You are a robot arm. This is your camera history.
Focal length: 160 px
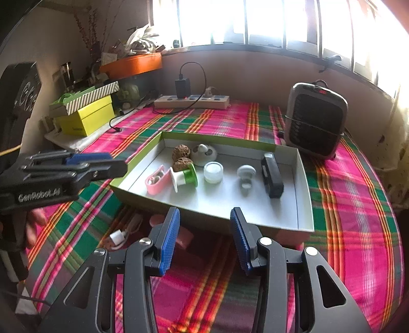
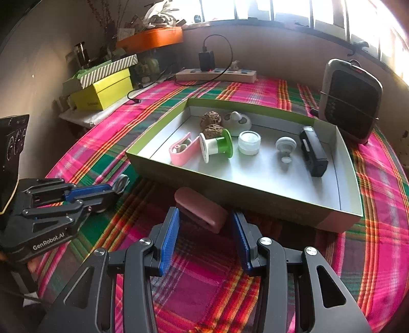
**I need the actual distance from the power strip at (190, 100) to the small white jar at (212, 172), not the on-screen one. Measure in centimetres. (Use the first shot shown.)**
The estimated distance from the small white jar at (212, 172) to the power strip at (190, 100) is 34.7 centimeters.

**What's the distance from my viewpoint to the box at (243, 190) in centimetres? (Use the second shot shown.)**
The distance from the camera to the box at (243, 190) is 11.5 centimeters.

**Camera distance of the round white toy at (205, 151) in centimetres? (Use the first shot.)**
Along the camera's viewing axis, the round white toy at (205, 151) is 24.3 centimeters out.

